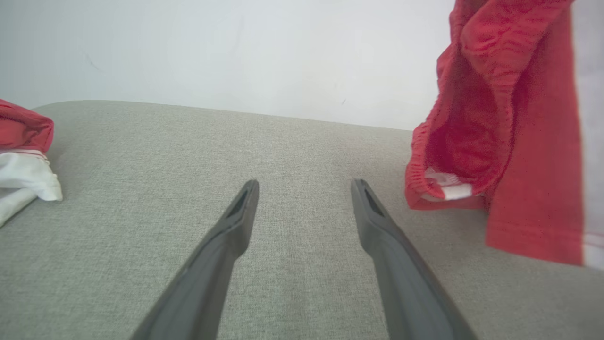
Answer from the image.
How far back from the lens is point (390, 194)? I'd estimate 27.5 cm.
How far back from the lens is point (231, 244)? I'd estimate 8.0 cm.
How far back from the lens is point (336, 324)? I'd estimate 16.0 cm.
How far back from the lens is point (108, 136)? I'd estimate 27.8 cm.
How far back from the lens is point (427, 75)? I'd estimate 61.4 cm.
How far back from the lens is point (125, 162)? I'd estimate 24.3 cm.
